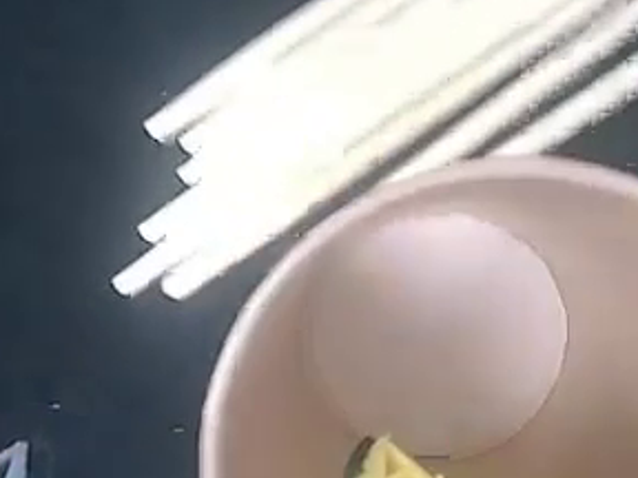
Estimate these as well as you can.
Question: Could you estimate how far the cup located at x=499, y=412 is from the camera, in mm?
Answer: 229

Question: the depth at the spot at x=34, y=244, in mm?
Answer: 225

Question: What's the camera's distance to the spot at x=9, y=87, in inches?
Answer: 8.7

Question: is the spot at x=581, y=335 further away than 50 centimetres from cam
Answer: No

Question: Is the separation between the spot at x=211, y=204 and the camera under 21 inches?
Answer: Yes

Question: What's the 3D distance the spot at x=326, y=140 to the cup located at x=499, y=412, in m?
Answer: 0.071

